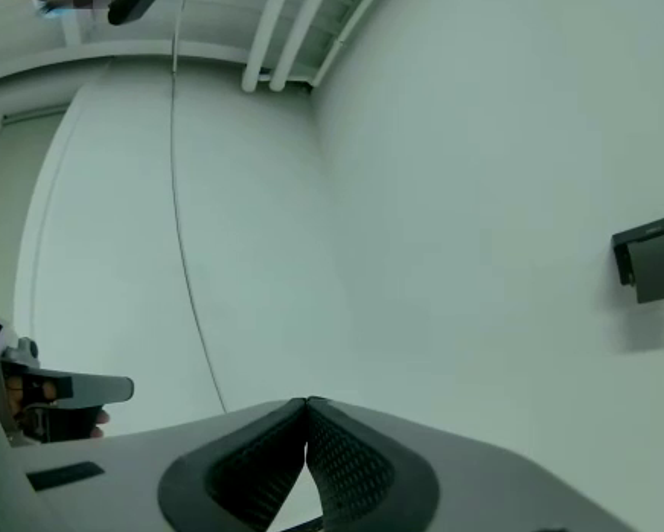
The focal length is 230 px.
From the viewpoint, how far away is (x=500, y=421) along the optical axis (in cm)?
52.4

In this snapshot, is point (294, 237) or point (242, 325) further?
point (294, 237)

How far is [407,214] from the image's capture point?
2.891ft

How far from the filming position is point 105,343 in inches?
24.07

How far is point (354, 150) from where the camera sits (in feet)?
3.825

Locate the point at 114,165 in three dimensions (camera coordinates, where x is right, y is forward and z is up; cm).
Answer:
(-104.6, 79.9, 51.6)

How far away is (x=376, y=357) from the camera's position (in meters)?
1.012

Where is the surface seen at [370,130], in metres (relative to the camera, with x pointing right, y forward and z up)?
(0.198, 1.043, 0.663)

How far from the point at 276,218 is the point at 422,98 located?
849 millimetres

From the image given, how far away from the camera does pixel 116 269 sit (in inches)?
27.88

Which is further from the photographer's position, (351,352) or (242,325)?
(351,352)

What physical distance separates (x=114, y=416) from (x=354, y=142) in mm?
1669

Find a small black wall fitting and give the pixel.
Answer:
(655, 258)

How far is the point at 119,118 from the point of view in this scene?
0.857 meters

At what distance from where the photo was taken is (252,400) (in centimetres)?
83.1

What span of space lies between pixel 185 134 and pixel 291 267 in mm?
952

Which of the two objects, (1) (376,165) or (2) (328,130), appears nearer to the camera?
(1) (376,165)

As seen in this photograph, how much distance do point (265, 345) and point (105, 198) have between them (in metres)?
1.008
